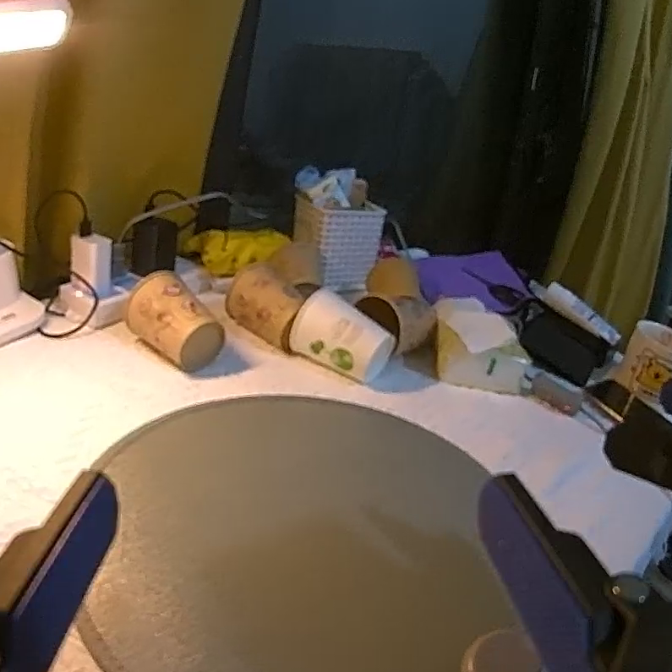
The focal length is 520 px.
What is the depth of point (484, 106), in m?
1.174
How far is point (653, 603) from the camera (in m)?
0.065
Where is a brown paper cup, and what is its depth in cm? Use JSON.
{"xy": [168, 318], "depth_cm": 45.8}
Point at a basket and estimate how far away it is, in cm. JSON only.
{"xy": [346, 237], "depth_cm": 67.3}
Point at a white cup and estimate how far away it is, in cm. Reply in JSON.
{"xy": [332, 333], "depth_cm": 48.5}
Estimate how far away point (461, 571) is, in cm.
29.4
